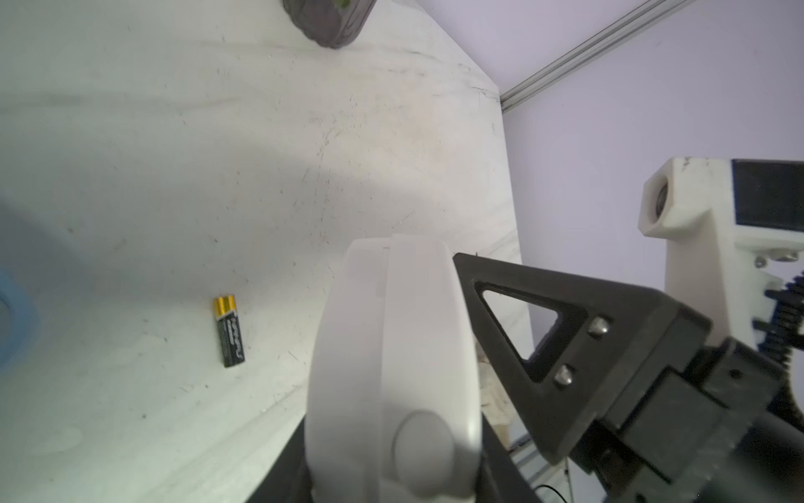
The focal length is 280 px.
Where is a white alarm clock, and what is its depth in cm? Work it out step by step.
Pixel: (404, 392)
Opposite edges: (310, 368), (478, 368)
Size in pixels = 478 - 310 = 168 px
Real size ≈ 3.8 cm
Distance = focal length * real size / size in pixels = 280 * 3.8 / 168 = 6.3 cm
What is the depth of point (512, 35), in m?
0.600
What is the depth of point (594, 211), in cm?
58.6
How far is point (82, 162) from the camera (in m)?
0.181
